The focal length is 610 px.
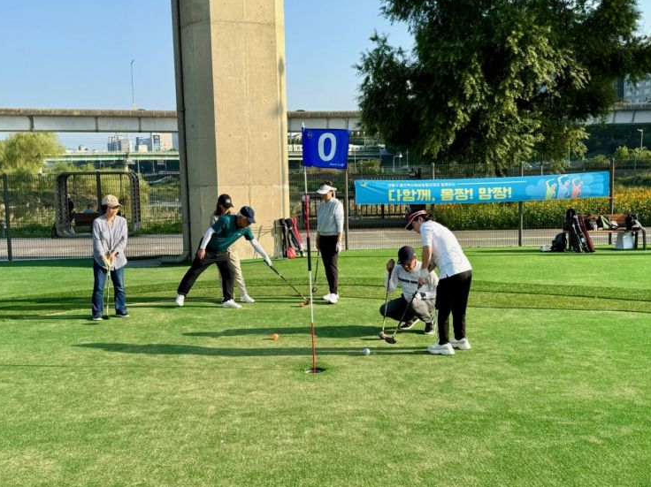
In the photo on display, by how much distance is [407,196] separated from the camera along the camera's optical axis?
18725mm

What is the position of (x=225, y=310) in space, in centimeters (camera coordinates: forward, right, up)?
(1006, -165, -111)

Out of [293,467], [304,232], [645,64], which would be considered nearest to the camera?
[293,467]

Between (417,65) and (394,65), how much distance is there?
3.87 ft

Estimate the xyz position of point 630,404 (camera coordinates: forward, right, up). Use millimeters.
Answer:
(5341, 2662, -1406)

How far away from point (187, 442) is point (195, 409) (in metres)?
0.75

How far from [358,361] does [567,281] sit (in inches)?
284

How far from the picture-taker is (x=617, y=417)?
5028 mm

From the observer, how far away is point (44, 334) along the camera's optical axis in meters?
8.59

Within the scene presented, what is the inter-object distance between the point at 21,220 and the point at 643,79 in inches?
1281

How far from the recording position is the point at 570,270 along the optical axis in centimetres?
1386

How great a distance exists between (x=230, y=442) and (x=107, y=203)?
18.9 ft

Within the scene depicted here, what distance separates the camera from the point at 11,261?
18.7 meters

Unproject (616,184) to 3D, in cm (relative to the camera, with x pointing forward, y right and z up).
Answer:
(2992, 1426, 290)

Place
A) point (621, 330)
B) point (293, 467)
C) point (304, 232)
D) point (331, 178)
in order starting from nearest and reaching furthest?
1. point (293, 467)
2. point (621, 330)
3. point (304, 232)
4. point (331, 178)

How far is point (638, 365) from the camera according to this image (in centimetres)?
649

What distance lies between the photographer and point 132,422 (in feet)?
16.9

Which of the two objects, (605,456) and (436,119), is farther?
(436,119)

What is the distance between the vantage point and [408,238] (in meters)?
24.6

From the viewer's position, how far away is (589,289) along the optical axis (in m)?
11.3

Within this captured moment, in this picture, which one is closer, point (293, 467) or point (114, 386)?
point (293, 467)

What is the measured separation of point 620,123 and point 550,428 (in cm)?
5796
